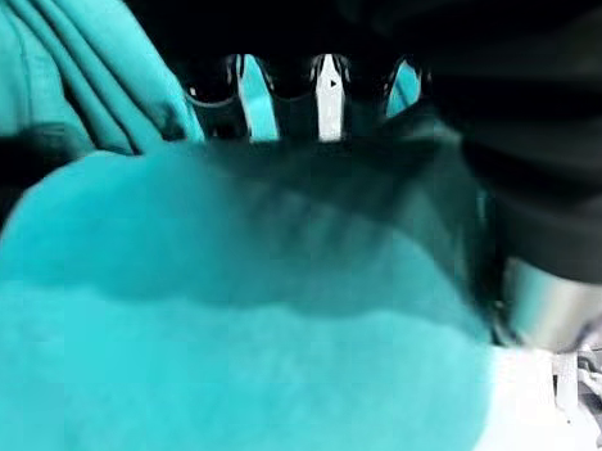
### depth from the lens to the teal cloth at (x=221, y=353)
8.2 cm

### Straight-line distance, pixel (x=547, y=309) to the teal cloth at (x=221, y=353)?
6.9 cm

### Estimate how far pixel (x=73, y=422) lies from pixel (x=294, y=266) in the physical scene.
5.2 cm

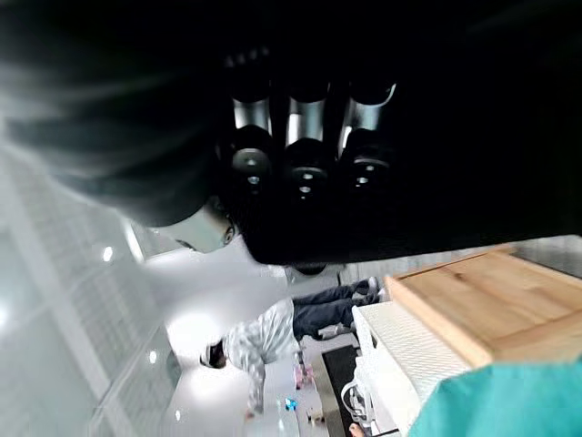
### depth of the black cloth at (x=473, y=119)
8.1 cm

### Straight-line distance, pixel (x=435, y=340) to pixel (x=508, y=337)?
17.8 cm

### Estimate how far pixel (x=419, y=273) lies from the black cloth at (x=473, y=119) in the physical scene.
89.8 cm

